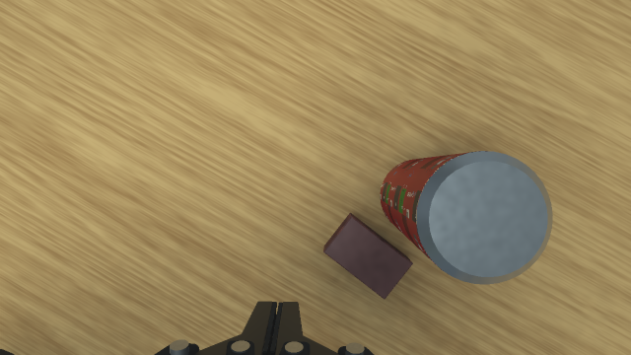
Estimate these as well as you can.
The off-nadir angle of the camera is 3°.
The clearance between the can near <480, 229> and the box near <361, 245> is 1.2cm.
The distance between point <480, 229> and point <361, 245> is 12.1cm.
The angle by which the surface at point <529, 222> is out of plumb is 90°.
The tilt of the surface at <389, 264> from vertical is 90°.
